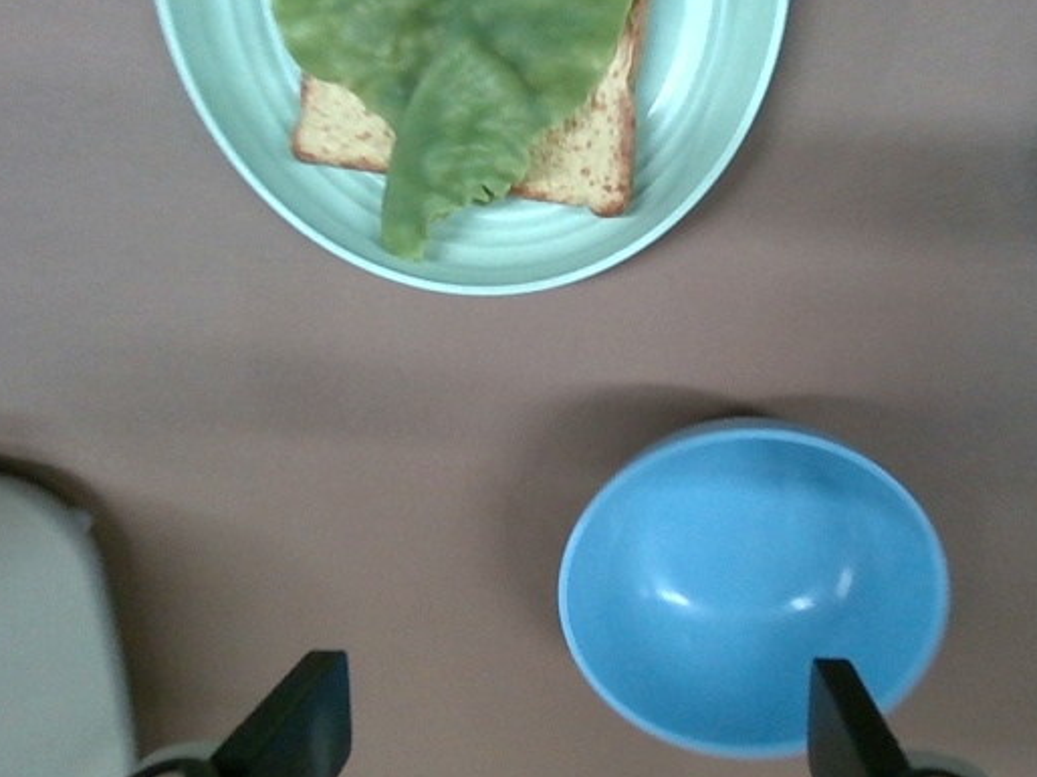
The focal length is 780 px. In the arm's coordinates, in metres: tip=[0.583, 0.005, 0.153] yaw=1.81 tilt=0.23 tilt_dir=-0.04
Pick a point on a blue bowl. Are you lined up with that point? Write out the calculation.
Blue bowl: pixel (755, 582)
Going straight down, the gripper lands at: (622, 475)
Gap right in the picture ~ 0.052 m
Gap up in the picture ~ -0.062 m
Picture right, in the arm's axes = (cos(yaw), sin(yaw)) = (cos(1.81), sin(1.81)) = (-0.237, 0.972)
Picture up, in the arm's axes = (-sin(yaw), cos(yaw)) = (-0.972, -0.237)
Move = gap right * picture right + gap up * picture up = 0.052 * (-0.237, 0.972) + (-0.062) * (-0.972, -0.237) = (0.048, 0.065) m
Goal = tip + move = (0.583, 0.005) + (0.048, 0.065) = (0.631, 0.070) m
Length of the move = sqrt(0.048**2 + 0.065**2) = 0.081 m
Lined up (within 0.02 m)? 0.081 >= 0.02, so no
